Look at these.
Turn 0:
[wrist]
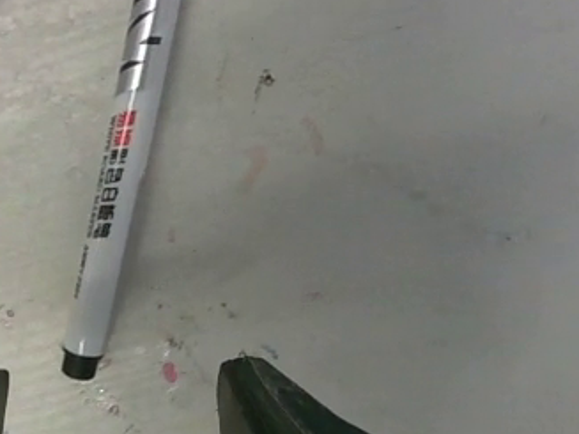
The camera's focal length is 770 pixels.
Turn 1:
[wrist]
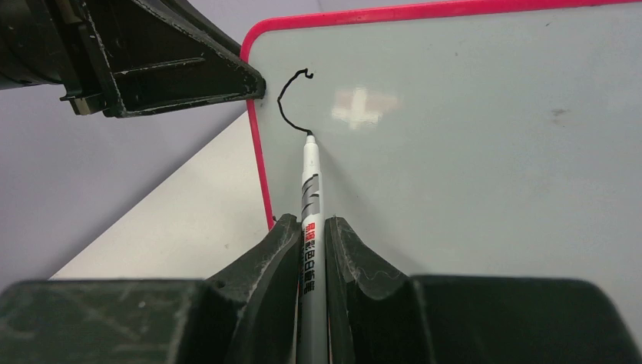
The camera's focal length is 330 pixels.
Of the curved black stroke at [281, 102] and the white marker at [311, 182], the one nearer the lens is the white marker.
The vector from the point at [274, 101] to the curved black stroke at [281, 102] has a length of 5 mm.
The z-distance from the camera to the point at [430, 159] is 161 mm.
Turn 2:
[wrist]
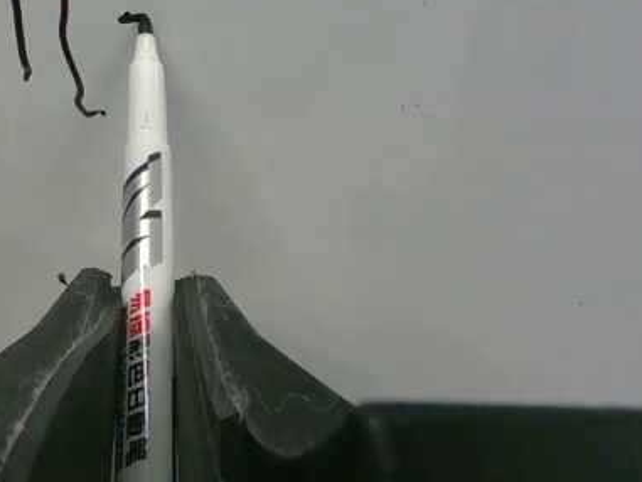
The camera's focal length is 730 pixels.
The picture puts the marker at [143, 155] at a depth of 135 mm.
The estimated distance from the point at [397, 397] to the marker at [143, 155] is 124 mm.
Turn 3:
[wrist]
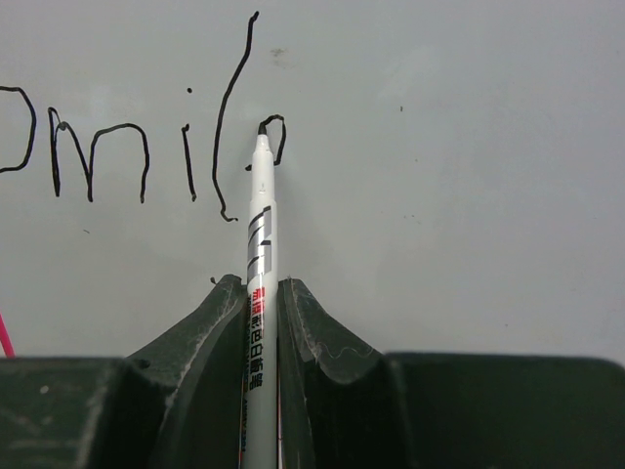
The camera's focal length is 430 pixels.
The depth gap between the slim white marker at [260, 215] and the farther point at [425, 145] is 28 mm.
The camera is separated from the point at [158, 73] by 154 mm.
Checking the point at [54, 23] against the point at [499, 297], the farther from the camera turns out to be the point at [499, 297].
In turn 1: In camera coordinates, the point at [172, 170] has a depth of 623 mm.
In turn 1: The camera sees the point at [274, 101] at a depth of 193 mm.
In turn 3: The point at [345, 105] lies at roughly 159 mm from the camera.
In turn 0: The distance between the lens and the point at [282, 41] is 181 mm.
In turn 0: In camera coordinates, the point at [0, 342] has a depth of 187 mm.
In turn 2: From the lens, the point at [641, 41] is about 173 mm away.
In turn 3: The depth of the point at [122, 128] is 165 mm.
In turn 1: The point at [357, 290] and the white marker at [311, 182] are 90 mm apart.
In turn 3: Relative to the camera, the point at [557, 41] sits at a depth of 148 mm.
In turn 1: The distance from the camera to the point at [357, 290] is 65 mm.
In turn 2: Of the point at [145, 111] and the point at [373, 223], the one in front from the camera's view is the point at [145, 111].
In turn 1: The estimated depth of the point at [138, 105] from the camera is 190 mm.
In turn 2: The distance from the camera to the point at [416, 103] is 177 mm.
